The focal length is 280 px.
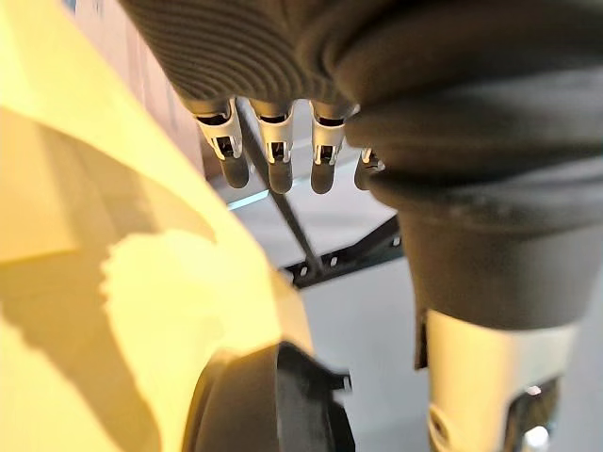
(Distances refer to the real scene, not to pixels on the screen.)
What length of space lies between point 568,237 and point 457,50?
0.035 metres

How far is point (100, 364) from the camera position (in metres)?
0.090

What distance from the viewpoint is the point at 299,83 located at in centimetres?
7.7

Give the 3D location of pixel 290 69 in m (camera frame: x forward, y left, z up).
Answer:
(0.071, 0.004, 0.042)

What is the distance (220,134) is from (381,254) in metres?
0.418

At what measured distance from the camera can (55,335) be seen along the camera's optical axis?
79 mm

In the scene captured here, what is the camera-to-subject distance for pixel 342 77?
62 millimetres

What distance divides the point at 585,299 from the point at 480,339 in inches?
0.76

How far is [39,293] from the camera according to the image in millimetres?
78

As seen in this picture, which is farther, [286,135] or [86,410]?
[286,135]

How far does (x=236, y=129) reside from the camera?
142 millimetres

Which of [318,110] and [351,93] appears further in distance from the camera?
[318,110]

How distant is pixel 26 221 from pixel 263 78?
0.262 feet

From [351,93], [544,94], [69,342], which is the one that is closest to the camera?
[544,94]

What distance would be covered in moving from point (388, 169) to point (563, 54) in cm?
3.1

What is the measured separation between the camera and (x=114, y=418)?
0.298 feet

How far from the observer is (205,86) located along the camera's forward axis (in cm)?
8.2

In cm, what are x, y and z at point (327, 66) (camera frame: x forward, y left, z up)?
(6.3, -0.4, 3.8)

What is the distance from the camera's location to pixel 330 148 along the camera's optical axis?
0.498 ft

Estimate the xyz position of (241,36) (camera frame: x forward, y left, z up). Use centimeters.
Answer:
(6.3, 1.5, 4.4)

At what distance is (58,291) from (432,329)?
0.105m

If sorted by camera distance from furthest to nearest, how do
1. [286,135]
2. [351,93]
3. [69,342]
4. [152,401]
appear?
[286,135] → [152,401] → [69,342] → [351,93]

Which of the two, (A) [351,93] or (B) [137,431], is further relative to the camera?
(B) [137,431]
